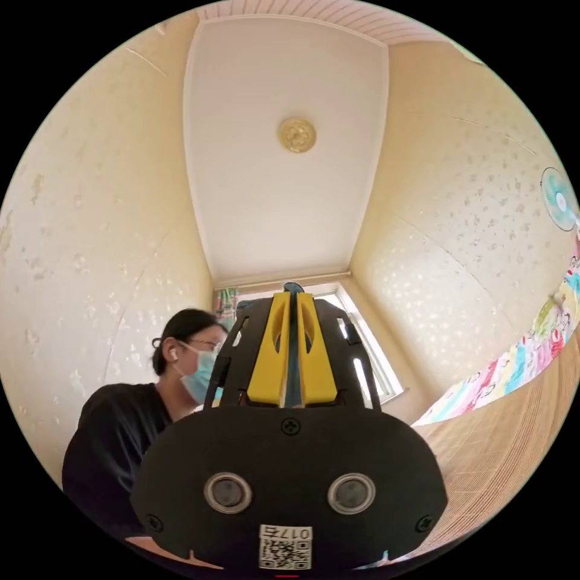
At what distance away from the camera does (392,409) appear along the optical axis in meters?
1.439

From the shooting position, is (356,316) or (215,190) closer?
(215,190)

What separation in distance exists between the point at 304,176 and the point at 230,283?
6.342ft

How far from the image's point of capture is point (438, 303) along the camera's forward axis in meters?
1.361

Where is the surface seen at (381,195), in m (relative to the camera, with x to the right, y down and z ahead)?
(1.230, -1.320, 1.828)

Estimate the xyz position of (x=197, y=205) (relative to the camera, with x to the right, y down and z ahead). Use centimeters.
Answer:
(-106.1, -103.0, 163.1)

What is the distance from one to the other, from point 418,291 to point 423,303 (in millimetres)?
152

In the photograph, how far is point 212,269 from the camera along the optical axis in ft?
7.835

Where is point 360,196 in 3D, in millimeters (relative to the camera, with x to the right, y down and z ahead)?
(1000, -1383, 2017)

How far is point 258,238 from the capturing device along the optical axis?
2.223 meters

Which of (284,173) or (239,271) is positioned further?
(239,271)

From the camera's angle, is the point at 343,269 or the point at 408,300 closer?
the point at 408,300

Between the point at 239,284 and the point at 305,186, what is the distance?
1.806 m

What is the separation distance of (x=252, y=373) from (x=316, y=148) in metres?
2.203

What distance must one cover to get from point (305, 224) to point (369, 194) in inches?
41.58

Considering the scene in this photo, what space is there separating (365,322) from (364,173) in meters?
2.087

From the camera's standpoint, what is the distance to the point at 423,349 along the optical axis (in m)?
1.591

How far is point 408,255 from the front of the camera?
1.684 m

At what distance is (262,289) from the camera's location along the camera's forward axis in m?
2.748

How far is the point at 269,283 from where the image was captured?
281.7 cm

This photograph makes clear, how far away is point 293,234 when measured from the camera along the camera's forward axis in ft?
7.565
